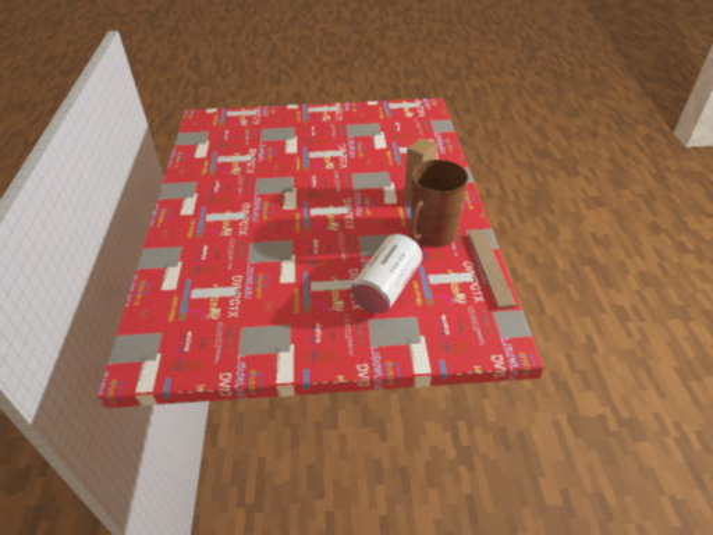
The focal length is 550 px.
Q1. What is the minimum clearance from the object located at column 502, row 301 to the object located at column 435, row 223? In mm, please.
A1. 19

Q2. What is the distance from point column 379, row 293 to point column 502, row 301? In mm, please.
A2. 195

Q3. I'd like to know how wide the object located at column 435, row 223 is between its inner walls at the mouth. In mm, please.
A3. 87

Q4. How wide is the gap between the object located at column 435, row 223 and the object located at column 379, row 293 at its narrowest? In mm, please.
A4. 20

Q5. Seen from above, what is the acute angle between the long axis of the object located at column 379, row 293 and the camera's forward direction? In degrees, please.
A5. 29

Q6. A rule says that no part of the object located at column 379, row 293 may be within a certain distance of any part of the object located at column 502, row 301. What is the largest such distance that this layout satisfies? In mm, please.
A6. 103

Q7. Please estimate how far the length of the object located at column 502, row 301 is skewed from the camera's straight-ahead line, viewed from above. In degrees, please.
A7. 6

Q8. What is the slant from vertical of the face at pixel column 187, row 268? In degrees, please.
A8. 90

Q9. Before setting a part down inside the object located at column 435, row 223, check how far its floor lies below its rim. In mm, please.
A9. 119

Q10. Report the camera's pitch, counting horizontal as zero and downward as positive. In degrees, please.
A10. 45

